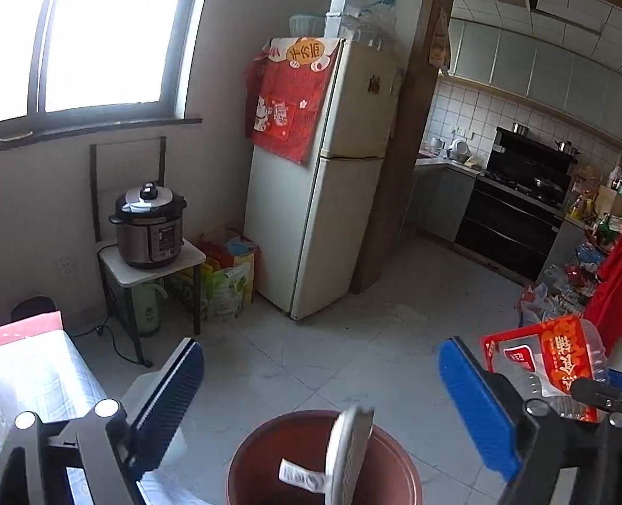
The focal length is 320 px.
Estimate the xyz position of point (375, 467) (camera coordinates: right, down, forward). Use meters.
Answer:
(0.098, 0.336, 0.417)

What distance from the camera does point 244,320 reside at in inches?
63.53

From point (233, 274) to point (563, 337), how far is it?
144.1 cm

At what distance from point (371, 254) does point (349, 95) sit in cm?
99.2

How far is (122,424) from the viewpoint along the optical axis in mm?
71

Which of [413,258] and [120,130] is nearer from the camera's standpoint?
[120,130]

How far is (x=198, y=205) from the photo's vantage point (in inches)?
63.26

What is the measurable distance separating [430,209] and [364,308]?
5.177 feet

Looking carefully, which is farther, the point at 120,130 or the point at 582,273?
the point at 582,273

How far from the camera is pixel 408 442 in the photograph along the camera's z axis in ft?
3.63

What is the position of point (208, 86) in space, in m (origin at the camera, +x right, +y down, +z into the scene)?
(-0.487, -0.779, 1.334)

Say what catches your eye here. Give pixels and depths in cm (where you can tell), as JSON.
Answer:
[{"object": "fridge", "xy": [322, 182], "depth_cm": 131.8}, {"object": "pressure cooker", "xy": [149, 229], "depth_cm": 102.6}, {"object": "small white wrapper", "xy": [299, 477]}, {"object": "checked cloth", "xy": [33, 376]}]

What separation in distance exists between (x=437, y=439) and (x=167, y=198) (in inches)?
56.73

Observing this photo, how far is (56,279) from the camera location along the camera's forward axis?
1115 millimetres

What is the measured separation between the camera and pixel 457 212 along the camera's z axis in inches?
111.38

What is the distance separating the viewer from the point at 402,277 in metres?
2.31

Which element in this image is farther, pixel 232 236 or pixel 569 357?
pixel 232 236

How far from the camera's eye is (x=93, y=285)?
1.29 m
